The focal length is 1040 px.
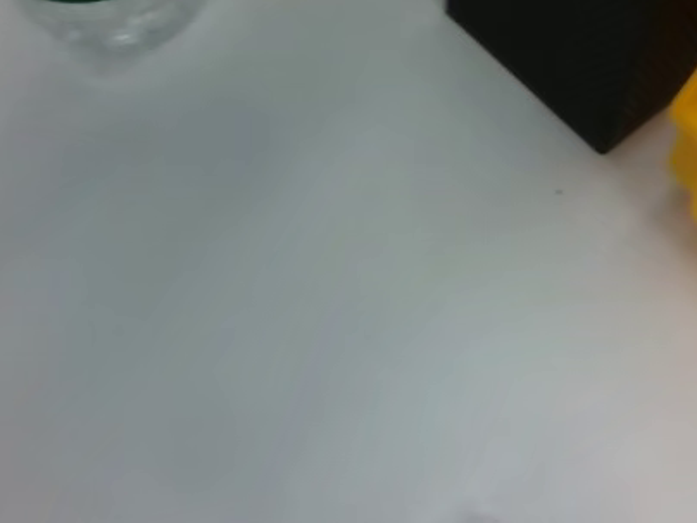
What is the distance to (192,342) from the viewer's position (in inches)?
11.49

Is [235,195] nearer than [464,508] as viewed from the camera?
No

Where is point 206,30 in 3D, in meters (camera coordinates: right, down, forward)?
(-0.046, -0.074, 0.335)

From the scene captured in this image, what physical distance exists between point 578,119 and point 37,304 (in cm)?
16.5

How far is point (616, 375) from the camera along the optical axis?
0.280m

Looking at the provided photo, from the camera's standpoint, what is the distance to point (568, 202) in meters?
0.301

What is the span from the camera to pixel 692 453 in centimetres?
27.1

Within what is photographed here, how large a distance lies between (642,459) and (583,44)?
0.110m

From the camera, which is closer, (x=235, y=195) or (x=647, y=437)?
(x=647, y=437)

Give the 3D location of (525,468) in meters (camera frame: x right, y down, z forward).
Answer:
(0.046, 0.054, 0.272)

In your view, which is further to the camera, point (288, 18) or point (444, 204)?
point (288, 18)

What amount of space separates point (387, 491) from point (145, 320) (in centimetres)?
8.3

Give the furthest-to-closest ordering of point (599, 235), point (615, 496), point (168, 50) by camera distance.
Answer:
point (168, 50) > point (599, 235) > point (615, 496)

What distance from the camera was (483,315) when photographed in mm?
289

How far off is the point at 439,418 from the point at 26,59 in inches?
6.85

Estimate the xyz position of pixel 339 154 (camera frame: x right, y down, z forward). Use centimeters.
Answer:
(-0.3, -3.2, 31.2)

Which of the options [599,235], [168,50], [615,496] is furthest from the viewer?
[168,50]

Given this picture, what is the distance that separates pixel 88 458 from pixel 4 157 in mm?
99

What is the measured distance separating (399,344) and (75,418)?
3.55 inches

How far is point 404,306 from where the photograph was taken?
29.2 cm

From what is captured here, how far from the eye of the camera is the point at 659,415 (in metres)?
0.275

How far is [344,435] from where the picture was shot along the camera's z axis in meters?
0.279

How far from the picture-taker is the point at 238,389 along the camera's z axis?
28.5cm
